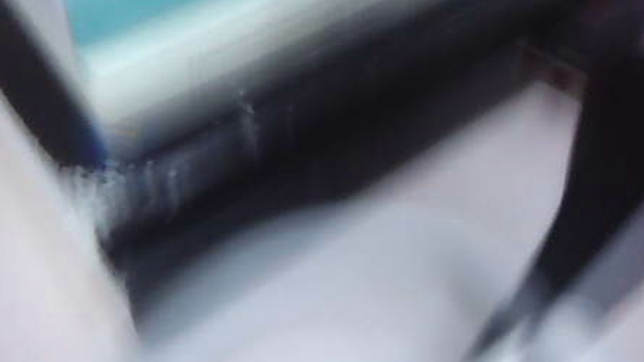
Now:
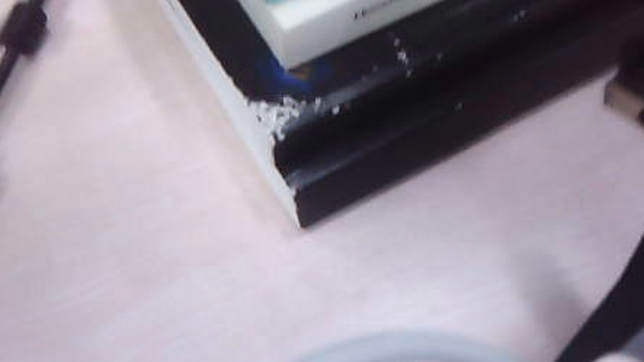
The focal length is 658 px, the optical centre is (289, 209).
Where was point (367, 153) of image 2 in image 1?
[214, 223]
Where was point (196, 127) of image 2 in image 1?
[1, 202]
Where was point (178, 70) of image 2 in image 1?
out of view
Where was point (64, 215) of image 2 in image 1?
out of view
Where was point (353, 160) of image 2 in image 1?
[198, 233]
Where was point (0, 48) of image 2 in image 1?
out of view
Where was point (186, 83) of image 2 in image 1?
out of view
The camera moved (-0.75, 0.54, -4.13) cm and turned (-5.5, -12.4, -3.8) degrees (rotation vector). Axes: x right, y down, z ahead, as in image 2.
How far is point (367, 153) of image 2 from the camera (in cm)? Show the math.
Same point in image 1: (214, 223)
Lens distortion: small
With the camera's turn undone = (214, 223) rotated by (5.5, 12.4, 3.8) degrees = (358, 159)
Parallax in x = 358 - 367 = -9 px, too small to triangulate
Depth ≈ 24.3 cm
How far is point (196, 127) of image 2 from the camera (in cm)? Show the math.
Same point in image 1: (1, 202)
Lens distortion: small
With the camera's turn undone = (1, 202) rotated by (5.5, 12.4, 3.8) degrees = (160, 127)
Parallax in x = 160 - 196 = -36 px
Pixels from centre = 160 - 289 = -129 px
Depth = (focal length · move right - pixels from centre · move ahead) / parallax = (658 · (-0.75) - (-129) · (-4.13)) / (-36) = (-493.5 - 532.77) / (-36) = -1026.27 / (-36) = 28.5 cm
